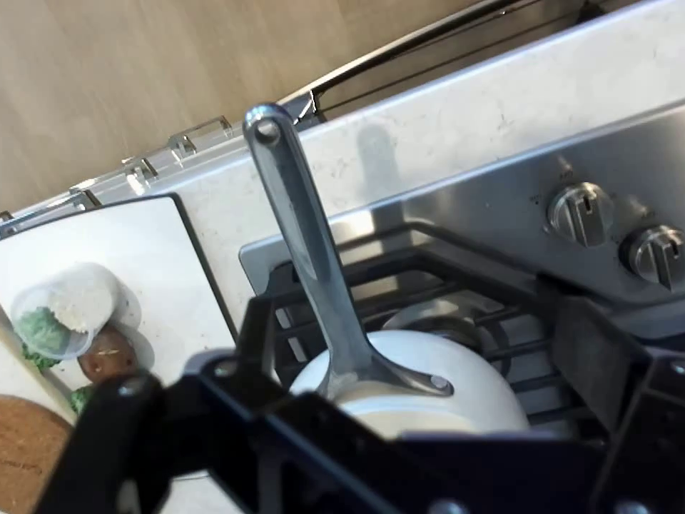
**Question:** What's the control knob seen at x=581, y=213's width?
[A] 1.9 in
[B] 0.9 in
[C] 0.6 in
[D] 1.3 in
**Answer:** [A]

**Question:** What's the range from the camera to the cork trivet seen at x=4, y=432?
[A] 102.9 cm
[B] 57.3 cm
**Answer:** [B]

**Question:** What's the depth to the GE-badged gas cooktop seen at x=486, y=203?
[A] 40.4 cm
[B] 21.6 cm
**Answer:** [A]

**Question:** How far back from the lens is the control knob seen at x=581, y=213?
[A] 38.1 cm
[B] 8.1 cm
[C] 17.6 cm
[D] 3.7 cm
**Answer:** [A]

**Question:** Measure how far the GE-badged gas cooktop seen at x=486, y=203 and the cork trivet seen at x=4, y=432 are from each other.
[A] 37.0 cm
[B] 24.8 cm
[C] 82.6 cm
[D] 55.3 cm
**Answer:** [D]

